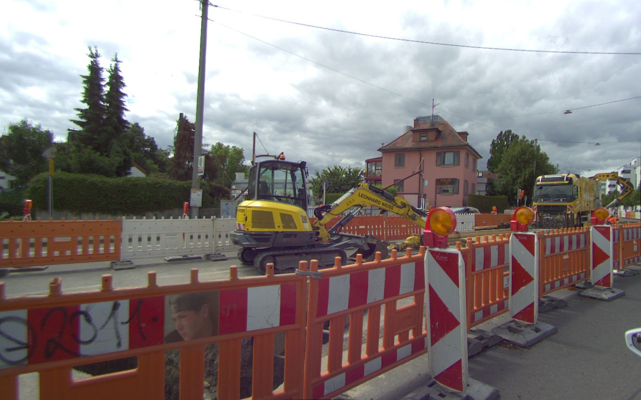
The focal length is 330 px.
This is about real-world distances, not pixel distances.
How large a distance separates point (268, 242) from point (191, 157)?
43.7 feet

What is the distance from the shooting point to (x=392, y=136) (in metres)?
39.8

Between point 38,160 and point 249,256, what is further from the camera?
point 38,160

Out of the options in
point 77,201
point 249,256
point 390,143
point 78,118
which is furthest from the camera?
point 390,143

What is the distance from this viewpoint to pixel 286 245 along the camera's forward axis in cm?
763

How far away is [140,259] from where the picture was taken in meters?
8.50

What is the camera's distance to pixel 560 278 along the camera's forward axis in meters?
5.57

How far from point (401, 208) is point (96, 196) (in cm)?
1318

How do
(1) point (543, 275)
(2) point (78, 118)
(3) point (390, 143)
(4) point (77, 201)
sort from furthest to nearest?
(3) point (390, 143) → (2) point (78, 118) → (4) point (77, 201) → (1) point (543, 275)

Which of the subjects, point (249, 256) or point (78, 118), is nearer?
point (249, 256)

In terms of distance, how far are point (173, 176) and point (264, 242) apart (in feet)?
45.1

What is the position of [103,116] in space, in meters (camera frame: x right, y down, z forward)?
(-12.93, -4.85, 19.35)

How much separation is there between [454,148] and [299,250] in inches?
1230

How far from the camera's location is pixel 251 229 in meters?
7.00

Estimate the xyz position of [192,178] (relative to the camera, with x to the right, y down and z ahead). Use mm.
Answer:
(-6429, -1124, 16232)

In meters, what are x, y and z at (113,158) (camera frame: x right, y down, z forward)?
(-11.10, -2.22, 17.40)

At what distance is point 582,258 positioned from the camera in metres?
6.28

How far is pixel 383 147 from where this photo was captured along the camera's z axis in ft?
127

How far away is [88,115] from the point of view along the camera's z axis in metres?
18.7

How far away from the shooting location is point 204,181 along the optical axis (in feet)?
56.1

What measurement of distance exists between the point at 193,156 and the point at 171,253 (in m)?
8.92

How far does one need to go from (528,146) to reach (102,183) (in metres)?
47.7

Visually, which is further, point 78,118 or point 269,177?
point 78,118
